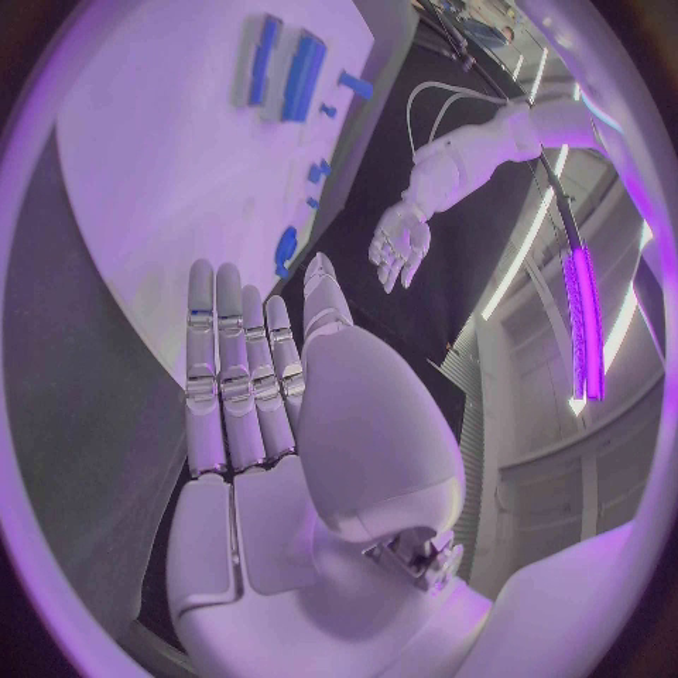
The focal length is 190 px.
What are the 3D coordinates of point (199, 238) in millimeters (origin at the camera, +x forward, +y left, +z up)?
(123, 106, 65)

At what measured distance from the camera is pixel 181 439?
0.743 feet

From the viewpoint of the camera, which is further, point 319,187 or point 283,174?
point 319,187

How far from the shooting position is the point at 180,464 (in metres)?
0.239

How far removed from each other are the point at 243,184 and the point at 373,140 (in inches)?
27.70

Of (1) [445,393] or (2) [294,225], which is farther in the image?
(1) [445,393]

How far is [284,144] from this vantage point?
0.161m

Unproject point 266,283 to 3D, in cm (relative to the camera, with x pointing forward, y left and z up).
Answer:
(32.6, 11.9, 8.0)

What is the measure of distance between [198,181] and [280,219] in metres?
0.171

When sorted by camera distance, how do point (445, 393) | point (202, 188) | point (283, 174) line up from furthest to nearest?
point (445, 393)
point (283, 174)
point (202, 188)

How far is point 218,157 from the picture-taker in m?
0.098

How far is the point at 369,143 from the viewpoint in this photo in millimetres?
584

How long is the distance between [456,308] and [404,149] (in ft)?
2.490

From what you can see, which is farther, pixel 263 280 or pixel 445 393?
pixel 445 393

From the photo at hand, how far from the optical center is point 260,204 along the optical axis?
185 mm

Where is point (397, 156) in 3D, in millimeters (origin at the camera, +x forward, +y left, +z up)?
(587, -255, 570)

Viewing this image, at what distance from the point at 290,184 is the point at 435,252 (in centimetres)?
86.1

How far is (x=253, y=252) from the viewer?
0.224m

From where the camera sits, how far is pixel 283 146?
0.160 m

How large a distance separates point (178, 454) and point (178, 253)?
27.0cm

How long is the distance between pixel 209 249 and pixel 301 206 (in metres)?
0.220

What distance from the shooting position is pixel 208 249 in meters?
0.140

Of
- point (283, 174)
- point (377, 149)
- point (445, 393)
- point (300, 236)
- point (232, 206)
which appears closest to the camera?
point (232, 206)
